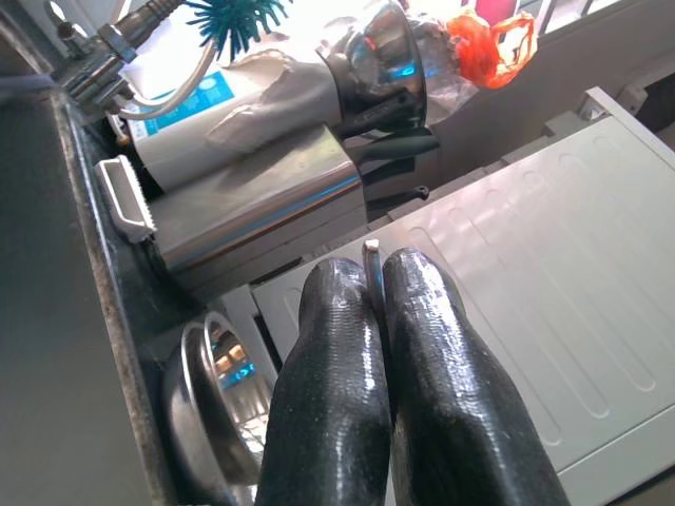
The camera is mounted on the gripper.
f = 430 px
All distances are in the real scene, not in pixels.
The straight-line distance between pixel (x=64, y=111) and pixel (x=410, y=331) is four hundred forty-three millimetres.
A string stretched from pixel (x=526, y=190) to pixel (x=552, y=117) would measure two hundred twenty-two millimetres.
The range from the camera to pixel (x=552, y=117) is eight hundred ninety-two millimetres.
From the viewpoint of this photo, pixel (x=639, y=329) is six hundred sixty-nine millimetres away.
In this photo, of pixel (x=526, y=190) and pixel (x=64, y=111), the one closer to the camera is pixel (x=64, y=111).
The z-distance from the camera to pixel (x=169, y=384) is two hundred seventy-eight millimetres.
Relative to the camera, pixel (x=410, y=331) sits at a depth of sixty-seven millimetres.
